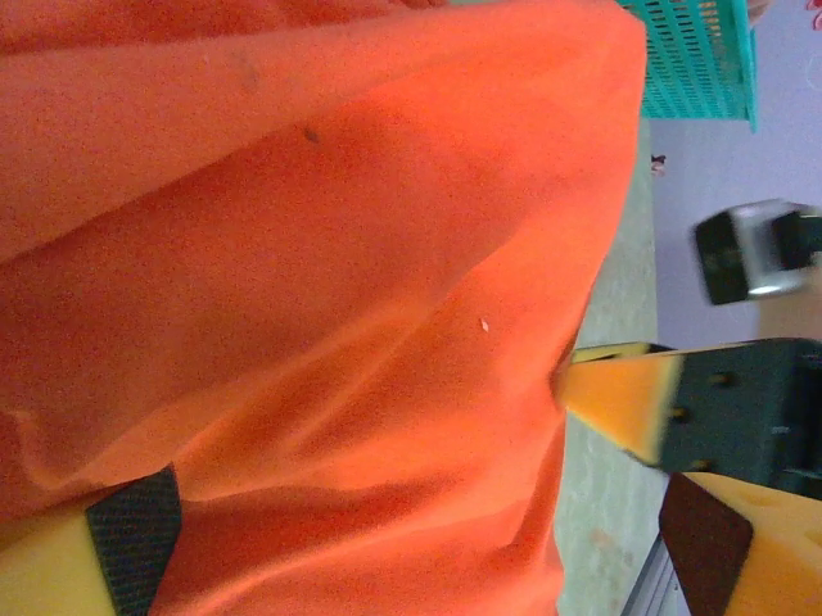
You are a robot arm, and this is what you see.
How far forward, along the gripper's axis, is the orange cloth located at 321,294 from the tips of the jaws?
about 2.9 centimetres
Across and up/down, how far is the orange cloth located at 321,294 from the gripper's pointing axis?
2.1 centimetres left; 2.1 centimetres up
